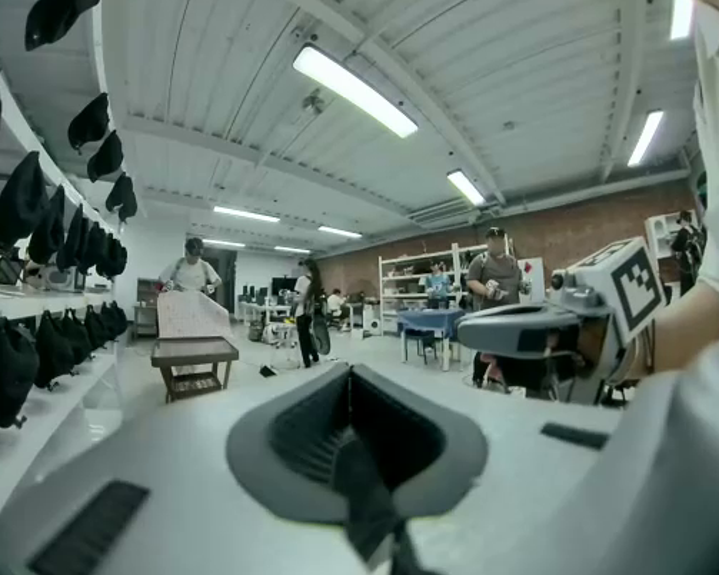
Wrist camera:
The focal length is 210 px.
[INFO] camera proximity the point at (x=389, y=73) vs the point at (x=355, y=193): The point at (x=389, y=73)
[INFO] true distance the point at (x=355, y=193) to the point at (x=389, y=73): 232 cm
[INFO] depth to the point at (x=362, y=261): 546 cm
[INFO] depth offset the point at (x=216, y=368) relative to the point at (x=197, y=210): -207 cm
